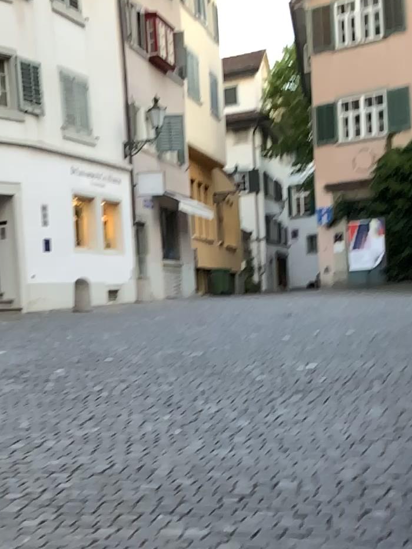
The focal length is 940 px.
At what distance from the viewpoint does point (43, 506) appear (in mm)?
4723

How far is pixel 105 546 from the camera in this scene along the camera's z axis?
4.07 metres

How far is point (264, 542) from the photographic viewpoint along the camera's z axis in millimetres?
4035

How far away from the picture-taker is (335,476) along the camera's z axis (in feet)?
16.4

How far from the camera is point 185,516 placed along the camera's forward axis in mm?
4479
